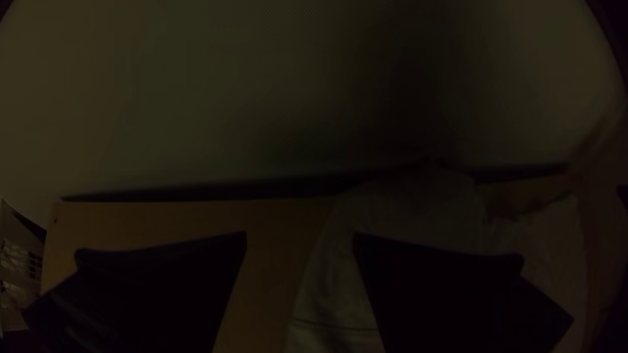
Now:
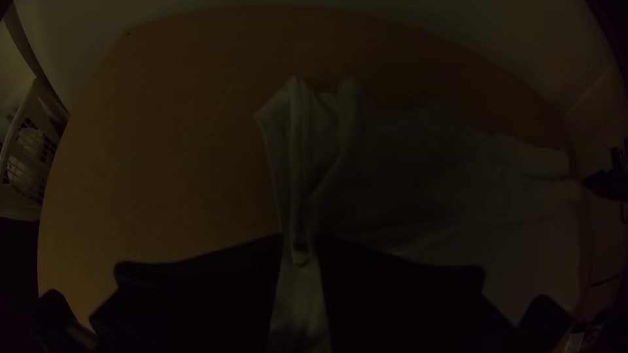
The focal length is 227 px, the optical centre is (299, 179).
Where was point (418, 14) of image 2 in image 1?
[462, 148]
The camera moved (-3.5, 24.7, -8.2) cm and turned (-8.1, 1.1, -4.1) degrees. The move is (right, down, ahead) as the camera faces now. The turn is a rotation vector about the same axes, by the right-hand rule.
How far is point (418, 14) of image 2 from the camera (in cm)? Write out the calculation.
Same point in image 1: (462, 148)
Lens distortion: too large to triangulate
Estimated depth ≈ 28.3 cm
